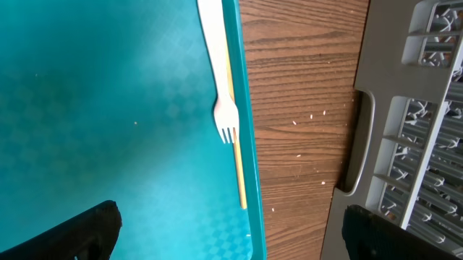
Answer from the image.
Q: Camera view: the teal serving tray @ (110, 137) left or right of the gripper?
A: left
Q: The teal serving tray: still ahead of the fingertips after they advance 20cm in the direction they face? Yes or no?
A: no
Q: What's the approach-axis offset to the white fork from the fingertips, in cm? Number only.
A: 16.0
Q: How far left/right must the TCP travel to sit in line with the white fork, in cm? Number only. Count left as positive.
A: +0.3
